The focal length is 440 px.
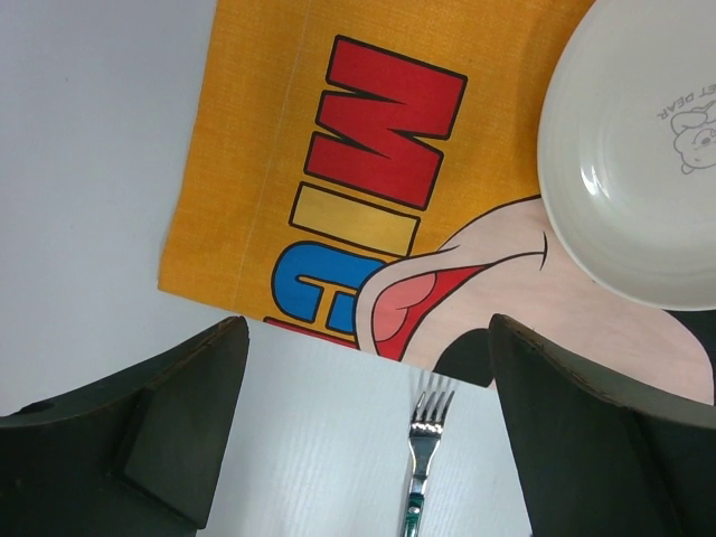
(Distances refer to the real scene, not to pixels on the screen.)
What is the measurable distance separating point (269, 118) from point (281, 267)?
0.291 feet

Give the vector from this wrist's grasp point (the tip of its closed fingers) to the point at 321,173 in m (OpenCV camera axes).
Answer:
(-0.025, -0.074, 0.104)

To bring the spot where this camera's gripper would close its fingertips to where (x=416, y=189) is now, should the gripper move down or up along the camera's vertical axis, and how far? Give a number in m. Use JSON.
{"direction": "up", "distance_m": 0.065}

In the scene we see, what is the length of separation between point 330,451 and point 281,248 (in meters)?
0.160

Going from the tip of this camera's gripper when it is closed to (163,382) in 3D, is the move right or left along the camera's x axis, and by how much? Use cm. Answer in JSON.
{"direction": "left", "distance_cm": 4.2}

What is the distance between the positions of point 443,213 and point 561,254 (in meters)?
0.078

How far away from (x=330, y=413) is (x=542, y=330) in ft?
0.512

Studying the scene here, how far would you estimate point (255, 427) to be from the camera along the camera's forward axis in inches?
12.51

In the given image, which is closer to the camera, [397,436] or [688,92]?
[688,92]

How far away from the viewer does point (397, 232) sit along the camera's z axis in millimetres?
263

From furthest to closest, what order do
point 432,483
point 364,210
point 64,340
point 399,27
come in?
point 432,483 > point 64,340 > point 364,210 > point 399,27

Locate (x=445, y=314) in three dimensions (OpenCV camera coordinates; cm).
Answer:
(5.3, 2.9, 28.1)

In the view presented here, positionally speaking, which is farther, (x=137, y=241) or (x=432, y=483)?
(x=432, y=483)

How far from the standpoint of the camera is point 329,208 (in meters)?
0.259

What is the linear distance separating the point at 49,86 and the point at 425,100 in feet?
0.689

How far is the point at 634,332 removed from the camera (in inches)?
11.14

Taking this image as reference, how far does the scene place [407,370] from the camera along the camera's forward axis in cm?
29.8

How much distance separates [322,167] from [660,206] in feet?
0.650

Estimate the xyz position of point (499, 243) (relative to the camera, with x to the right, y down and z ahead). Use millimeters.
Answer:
(82, -16, 265)

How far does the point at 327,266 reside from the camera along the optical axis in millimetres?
272

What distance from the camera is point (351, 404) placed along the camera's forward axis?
309mm

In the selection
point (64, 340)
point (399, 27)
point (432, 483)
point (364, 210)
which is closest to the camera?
point (399, 27)

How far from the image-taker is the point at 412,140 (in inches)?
9.65

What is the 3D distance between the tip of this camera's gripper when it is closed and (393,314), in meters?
0.136

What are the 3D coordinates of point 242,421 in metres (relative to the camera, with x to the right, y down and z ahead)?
(-0.088, 0.110, 0.316)

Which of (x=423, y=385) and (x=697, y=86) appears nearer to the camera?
(x=697, y=86)

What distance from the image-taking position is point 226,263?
0.273 meters
